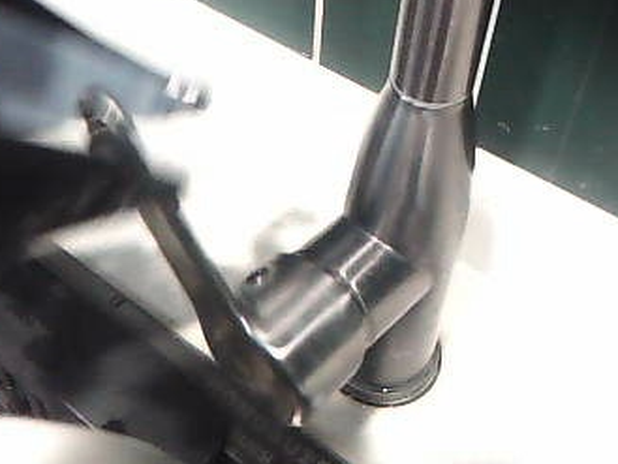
Prompt: Which has the larger depth value, the spot at pixel <363, 463> or the spot at pixel <81, 205>? Tell me briefly.
Response: I'd go with the spot at pixel <363, 463>.

Prompt: nearer the camera? the spot at pixel <605, 119> or the spot at pixel <10, 0>
Tell me briefly.
Response: Looks like the spot at pixel <10, 0>.

Prompt: How distant is the spot at pixel <10, 0> from the spot at pixel <273, 374>? Tell me briefly.
Response: I get 5 in.

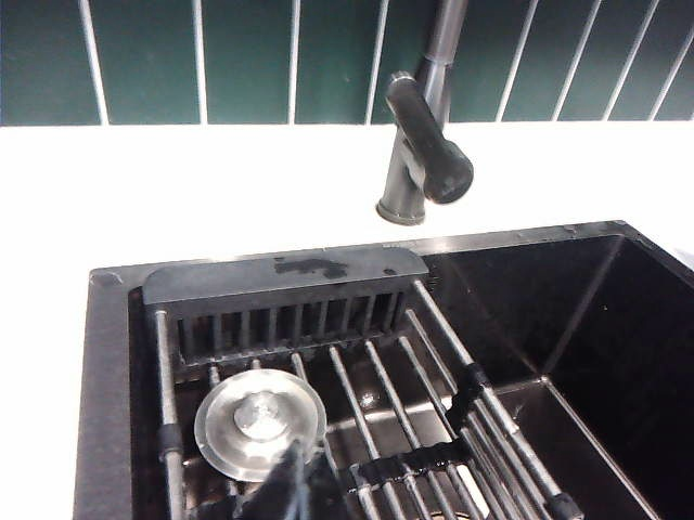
Prompt: Which has the larger depth value, the spot at pixel <68, 458> or the spot at pixel <9, 202>? Tell me briefly.
Response: I'd go with the spot at pixel <9, 202>.

Prompt: nearer the camera? the spot at pixel <189, 425> or the spot at pixel <375, 235>
Tell me briefly.
Response: Looks like the spot at pixel <189, 425>.

Prompt: How distant is the spot at pixel <68, 458> from the spot at pixel <34, 256>? Tell me briefly.
Response: I get 7 in.

